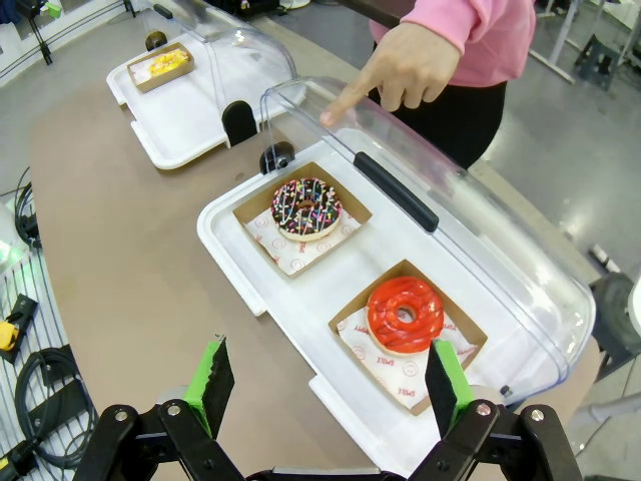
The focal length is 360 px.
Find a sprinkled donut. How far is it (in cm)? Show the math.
Location: (305, 205)
Opposite edges: (271, 209), (341, 209)
Apparent size = 341 − 271 = 70 px
Real size ≈ 9.1 cm
Depth = focal length × real size / apparent size = 360 × 9.1 / 70 = 46.8 cm
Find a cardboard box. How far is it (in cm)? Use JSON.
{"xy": [471, 331], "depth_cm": 40.2}
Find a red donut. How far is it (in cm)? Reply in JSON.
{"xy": [411, 295], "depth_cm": 40.8}
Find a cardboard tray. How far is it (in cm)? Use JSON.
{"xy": [250, 209], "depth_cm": 49.6}
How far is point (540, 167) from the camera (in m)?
1.768
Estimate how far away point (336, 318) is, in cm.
41.0
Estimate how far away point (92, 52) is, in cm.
215.6
